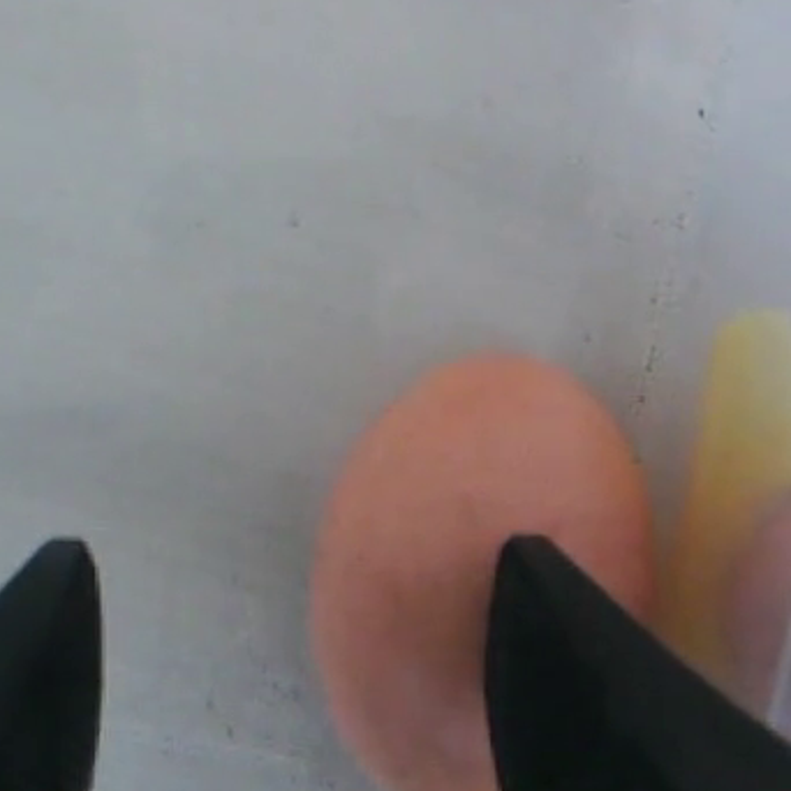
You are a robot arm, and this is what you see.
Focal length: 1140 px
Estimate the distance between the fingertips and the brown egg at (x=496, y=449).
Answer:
Close to 3.5 centimetres.
